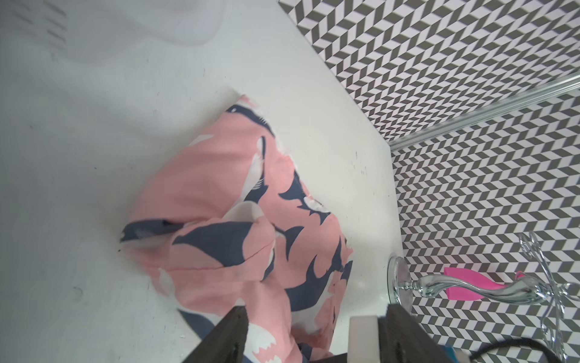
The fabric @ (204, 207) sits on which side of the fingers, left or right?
left
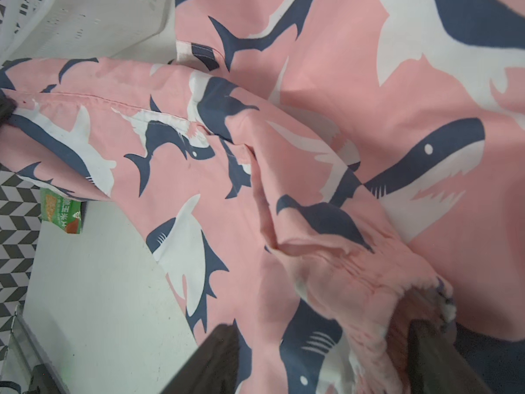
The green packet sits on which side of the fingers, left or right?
left
